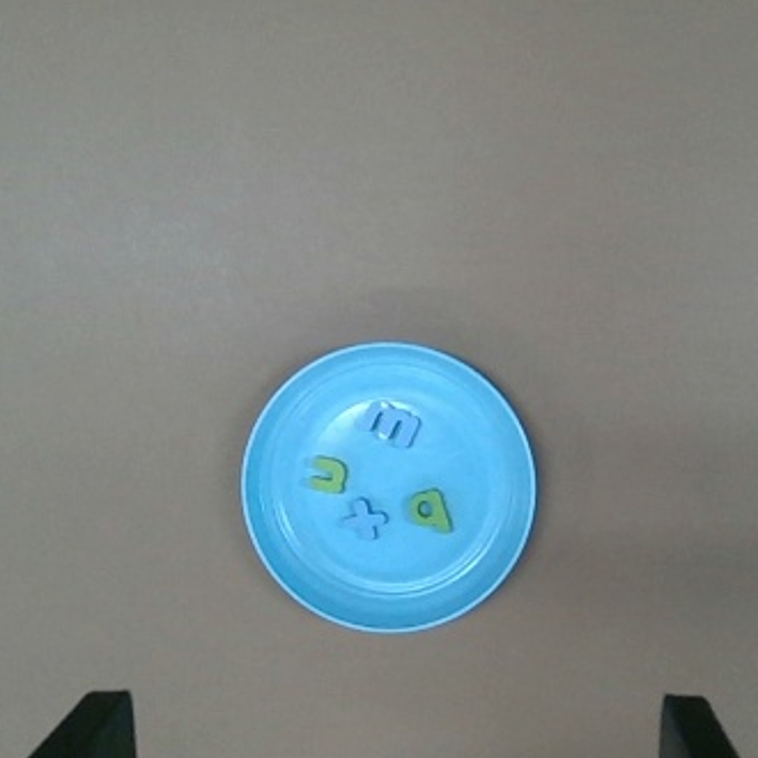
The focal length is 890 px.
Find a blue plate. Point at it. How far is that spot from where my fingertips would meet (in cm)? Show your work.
Where the fingertips would meet: pixel (397, 746), depth ~ 16.4 cm
Blue plate: pixel (387, 469), depth ~ 62.1 cm
Forward = object depth - fingertip depth = 62.1 - 16.4 = 45.7 cm
Right of the fingertips ~ -3.6 cm
Down from the fingertips ~ -2.0 cm
Straight-line distance = sqrt(forward**2 + right**2 + down**2) = sqrt(45.7**2 + (-3.6)**2 + (-2.0)**2) = 45.9 cm
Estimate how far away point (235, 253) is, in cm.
61.7
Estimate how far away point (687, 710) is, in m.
0.141
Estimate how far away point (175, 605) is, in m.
0.638
